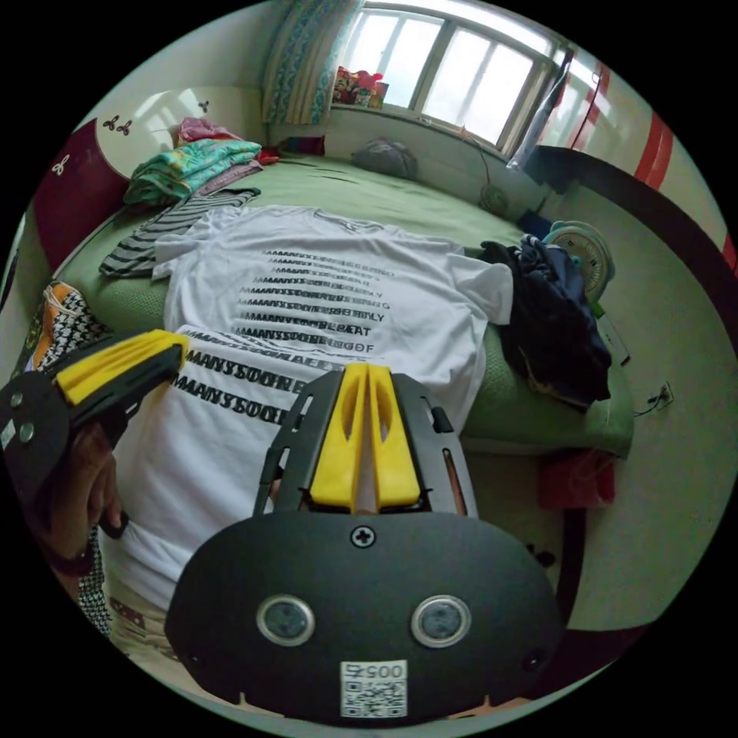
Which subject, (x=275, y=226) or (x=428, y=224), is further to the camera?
(x=428, y=224)

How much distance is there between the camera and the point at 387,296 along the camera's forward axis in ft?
1.043

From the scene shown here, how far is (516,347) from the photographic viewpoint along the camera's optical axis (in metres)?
0.301

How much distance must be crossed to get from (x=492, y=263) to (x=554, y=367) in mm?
266

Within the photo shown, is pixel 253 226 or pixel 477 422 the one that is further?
pixel 253 226

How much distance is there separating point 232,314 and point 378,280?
0.772ft

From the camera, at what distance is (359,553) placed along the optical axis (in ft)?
0.135

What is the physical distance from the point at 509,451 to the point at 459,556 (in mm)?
902

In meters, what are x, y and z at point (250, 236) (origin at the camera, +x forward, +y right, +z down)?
(0.336, -0.238, -0.274)

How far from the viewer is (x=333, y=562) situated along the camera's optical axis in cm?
3.9

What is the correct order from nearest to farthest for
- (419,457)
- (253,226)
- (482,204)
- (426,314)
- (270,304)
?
(419,457), (270,304), (426,314), (253,226), (482,204)

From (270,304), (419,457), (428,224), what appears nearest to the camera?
(419,457)

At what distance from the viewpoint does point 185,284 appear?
25.8 centimetres

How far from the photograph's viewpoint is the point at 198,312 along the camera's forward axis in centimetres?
25.6

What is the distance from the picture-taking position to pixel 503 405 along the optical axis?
30.0cm

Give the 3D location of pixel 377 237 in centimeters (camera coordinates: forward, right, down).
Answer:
(39.6, 1.4, -28.6)

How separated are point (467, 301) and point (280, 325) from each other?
309mm

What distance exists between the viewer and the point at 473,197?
1069mm

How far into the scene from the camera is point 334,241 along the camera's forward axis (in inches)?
14.37

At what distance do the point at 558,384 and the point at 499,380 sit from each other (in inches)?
3.83

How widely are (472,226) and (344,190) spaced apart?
522 mm

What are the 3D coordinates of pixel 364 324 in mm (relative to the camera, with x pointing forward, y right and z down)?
(282, -9, -68)
